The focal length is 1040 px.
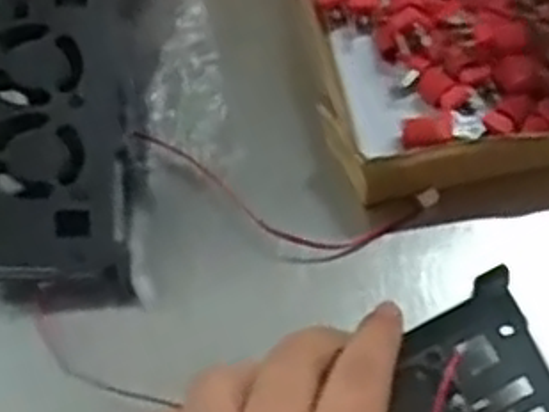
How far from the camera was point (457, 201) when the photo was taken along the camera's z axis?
428 millimetres

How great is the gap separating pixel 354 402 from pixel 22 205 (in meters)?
0.168

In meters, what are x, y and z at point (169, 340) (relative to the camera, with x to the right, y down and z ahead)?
(-0.043, 0.056, 0.440)

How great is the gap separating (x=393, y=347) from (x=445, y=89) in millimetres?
135

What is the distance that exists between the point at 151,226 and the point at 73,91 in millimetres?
65

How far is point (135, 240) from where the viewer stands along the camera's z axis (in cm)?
46.7

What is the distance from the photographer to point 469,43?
450 mm

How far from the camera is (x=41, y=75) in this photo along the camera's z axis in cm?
45.5

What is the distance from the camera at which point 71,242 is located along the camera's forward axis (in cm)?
43.0

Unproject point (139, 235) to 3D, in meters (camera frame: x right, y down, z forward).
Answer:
(-0.058, 0.013, 0.468)

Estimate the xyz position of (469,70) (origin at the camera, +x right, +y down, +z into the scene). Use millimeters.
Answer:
(85, -59, 448)

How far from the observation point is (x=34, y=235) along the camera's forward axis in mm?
432

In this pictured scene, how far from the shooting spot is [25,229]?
434 millimetres

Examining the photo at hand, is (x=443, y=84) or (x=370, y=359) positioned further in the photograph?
(x=443, y=84)

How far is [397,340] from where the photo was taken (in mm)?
369

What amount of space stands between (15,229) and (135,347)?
6.6 cm

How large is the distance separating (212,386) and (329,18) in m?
0.196

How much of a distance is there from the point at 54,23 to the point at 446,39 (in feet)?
0.547

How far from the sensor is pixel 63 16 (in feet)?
1.520

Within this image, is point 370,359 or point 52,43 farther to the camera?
point 52,43
